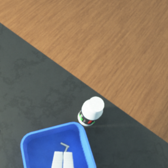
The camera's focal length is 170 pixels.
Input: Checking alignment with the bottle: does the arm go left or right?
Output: right
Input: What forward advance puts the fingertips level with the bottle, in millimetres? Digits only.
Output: 199
